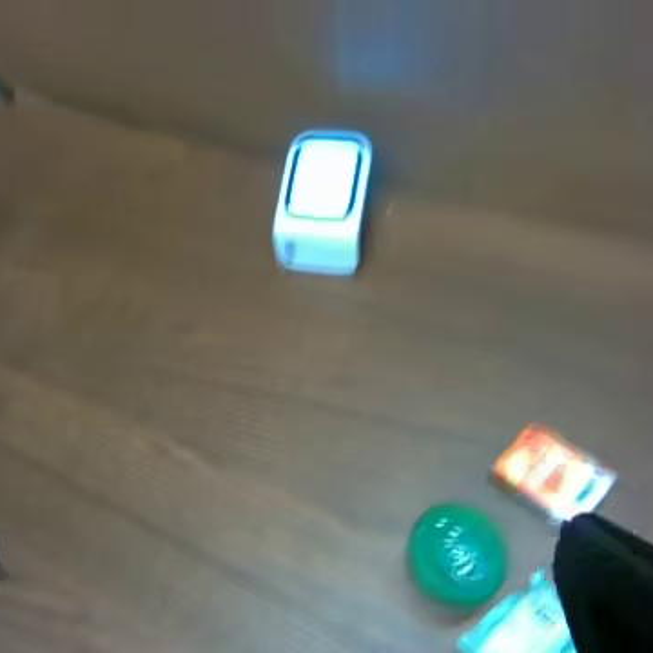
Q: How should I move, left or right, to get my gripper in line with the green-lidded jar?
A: right
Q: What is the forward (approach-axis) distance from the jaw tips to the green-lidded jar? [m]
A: 0.223 m
